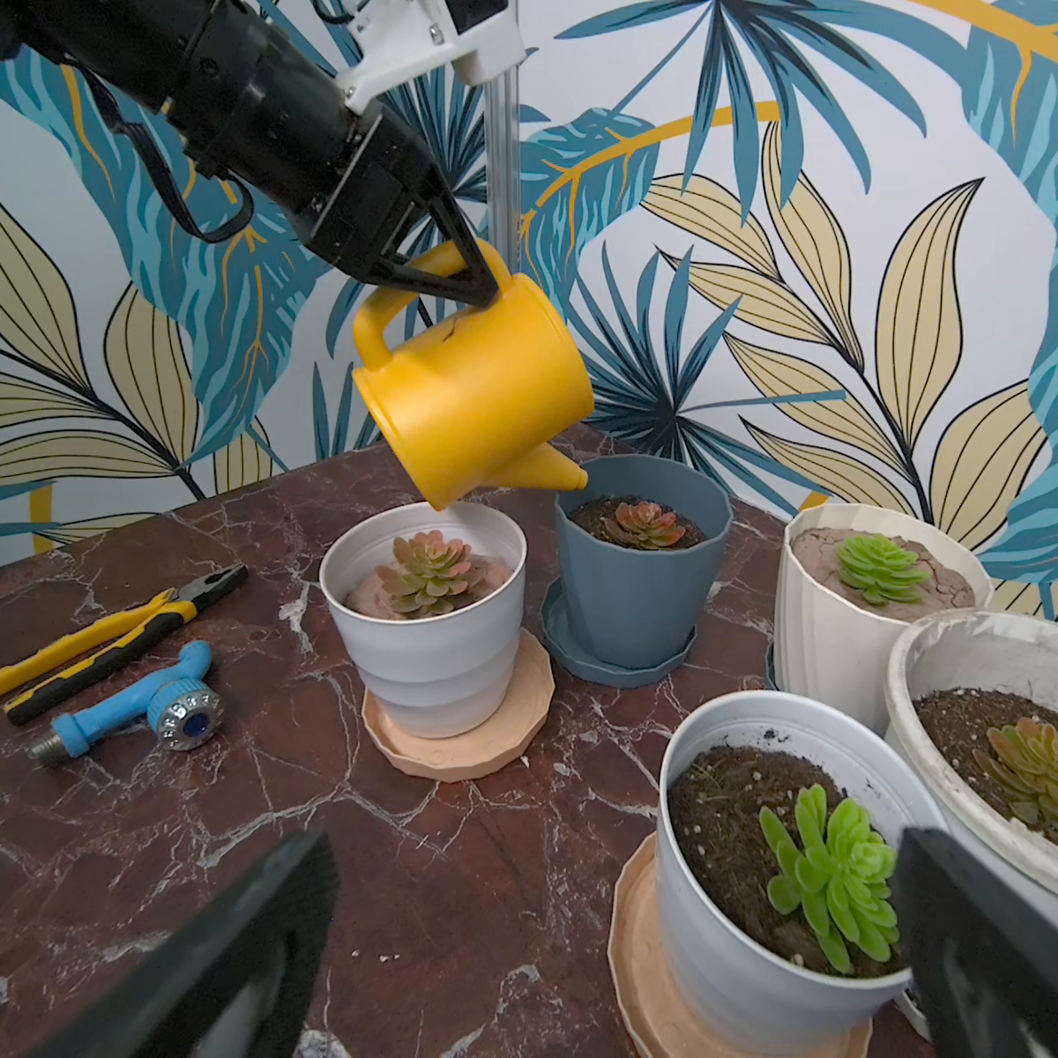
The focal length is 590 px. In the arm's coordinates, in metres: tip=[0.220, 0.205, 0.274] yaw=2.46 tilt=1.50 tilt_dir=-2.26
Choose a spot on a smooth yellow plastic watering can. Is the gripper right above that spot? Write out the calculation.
Smooth yellow plastic watering can: pixel (482, 387)
Spot straight below the gripper: below the picture
Error right in the picture ~ -0.069 m
Error up in the picture ~ 0.241 m
Picture right, in the arm's axes = (cos(yaw), sin(yaw)) = (cos(2.46), sin(2.46)) = (-0.777, 0.630)
Picture up, in the arm's axes = (-sin(yaw), cos(yaw)) = (-0.630, -0.777)
Move = error right * picture right + error up * picture up = -0.069 * (-0.777, 0.630) + 0.241 * (-0.630, -0.777) = (-0.098, -0.231) m
Target = tip + move = (0.220, 0.205) + (-0.098, -0.231) = (0.122, -0.026) m
Length of the move = sqrt((-0.098)**2 + (-0.231)**2) = 0.251 m
Lined up (within 0.02 m)? 0.251 >= 0.02, so no
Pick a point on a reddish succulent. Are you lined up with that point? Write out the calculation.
Reddish succulent: pixel (641, 526)
Spot straight below the gripper: below the picture
Error right in the picture ~ 0.029 m
Error up in the picture ~ 0.334 m
Picture right, in the arm's axes = (cos(yaw), sin(yaw)) = (cos(2.46), sin(2.46)) = (-0.777, 0.630)
Picture up, in the arm's axes = (-sin(yaw), cos(yaw)) = (-0.630, -0.777)
Move = error right * picture right + error up * picture up = 0.029 * (-0.777, 0.630) + 0.334 * (-0.630, -0.777) = (-0.233, -0.241) m
Target = tip + move = (0.220, 0.205) + (-0.233, -0.241) = (-0.013, -0.036) m
Length of the move = sqrt((-0.233)**2 + (-0.241)**2) = 0.335 m
Lined up (within 0.02 m)? 0.335 >= 0.02, so no
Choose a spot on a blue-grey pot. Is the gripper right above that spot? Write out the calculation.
Blue-grey pot: pixel (636, 592)
Spot straight below the gripper: below the picture
Error right in the picture ~ 0.025 m
Error up in the picture ~ 0.278 m
Picture right, in the arm's axes = (cos(yaw), sin(yaw)) = (cos(2.46), sin(2.46)) = (-0.777, 0.630)
Picture up, in the arm's axes = (-sin(yaw), cos(yaw)) = (-0.630, -0.777)
Move = error right * picture right + error up * picture up = 0.025 * (-0.777, 0.630) + 0.278 * (-0.630, -0.777) = (-0.195, -0.200) m
Target = tip + move = (0.220, 0.205) + (-0.195, -0.200) = (0.025, 0.005) m
Length of the move = sqrt((-0.195)**2 + (-0.200)**2) = 0.279 m
Lined up (within 0.02 m)? 0.279 >= 0.02, so no
